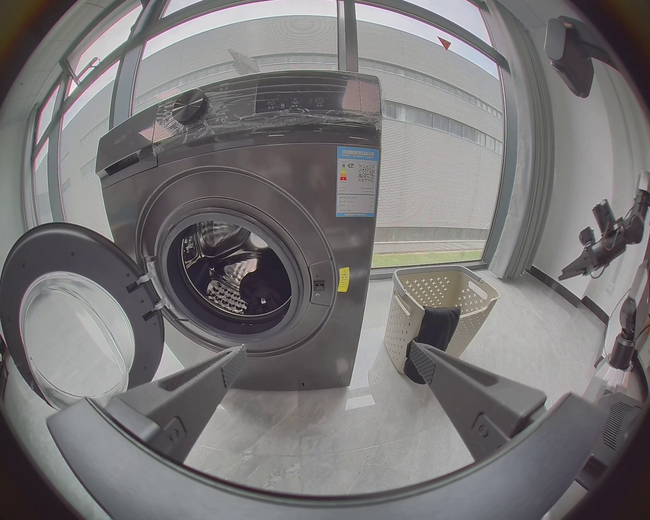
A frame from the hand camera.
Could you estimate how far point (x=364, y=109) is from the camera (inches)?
7.9

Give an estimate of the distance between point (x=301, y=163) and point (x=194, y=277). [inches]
15.9

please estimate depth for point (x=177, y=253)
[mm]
336

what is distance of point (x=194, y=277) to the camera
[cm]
40.4

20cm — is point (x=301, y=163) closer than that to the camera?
no

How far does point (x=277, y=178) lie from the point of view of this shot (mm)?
245

